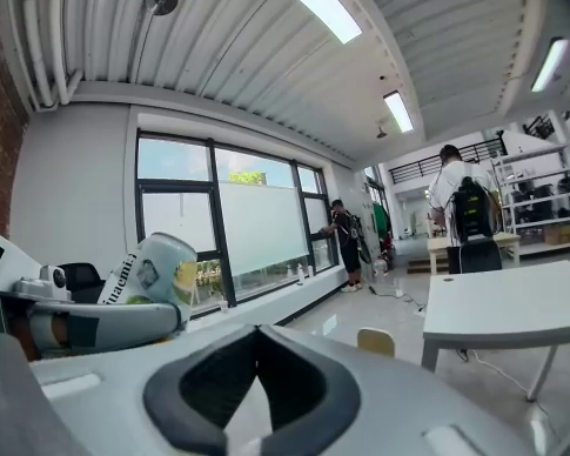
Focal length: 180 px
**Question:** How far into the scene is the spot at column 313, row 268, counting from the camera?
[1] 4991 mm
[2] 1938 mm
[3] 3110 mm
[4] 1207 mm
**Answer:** 3

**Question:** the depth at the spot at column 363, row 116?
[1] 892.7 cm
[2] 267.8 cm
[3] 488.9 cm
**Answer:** 2

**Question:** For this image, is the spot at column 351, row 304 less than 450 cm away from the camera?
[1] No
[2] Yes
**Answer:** 2

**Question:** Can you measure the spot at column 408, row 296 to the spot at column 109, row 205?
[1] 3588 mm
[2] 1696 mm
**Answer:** 1

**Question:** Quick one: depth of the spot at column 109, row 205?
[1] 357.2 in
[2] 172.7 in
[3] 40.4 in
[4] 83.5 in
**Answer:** 3

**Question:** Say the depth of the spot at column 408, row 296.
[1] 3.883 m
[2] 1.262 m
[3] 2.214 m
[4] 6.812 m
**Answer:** 3

